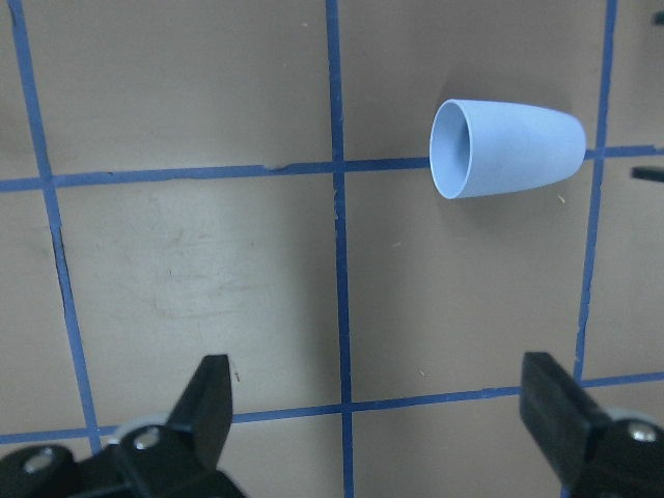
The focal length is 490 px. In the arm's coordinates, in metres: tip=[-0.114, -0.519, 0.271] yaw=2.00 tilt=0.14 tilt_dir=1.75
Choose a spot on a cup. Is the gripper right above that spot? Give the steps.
Cup: at (490, 147)
Going straight down, the gripper lands at: (319, 218)
Error right in the image: about 0.119 m
Error up in the image: about 0.060 m
Image right, in the arm's axes = (cos(yaw), sin(yaw)) = (cos(2.00), sin(2.00)) = (-0.416, 0.909)
Image up, in the arm's axes = (-sin(yaw), cos(yaw)) = (-0.909, -0.416)
Move = error right * image right + error up * image up = 0.119 * (-0.416, 0.909) + 0.060 * (-0.909, -0.416) = (-0.104, 0.083) m
Goal = tip + move = (-0.114, -0.519) + (-0.104, 0.083) = (-0.218, -0.436) m
Distance to move = sqrt((-0.104)^2 + 0.083^2) = 0.133 m
Lined up (within 0.02 m)? 0.133 >= 0.02, so no
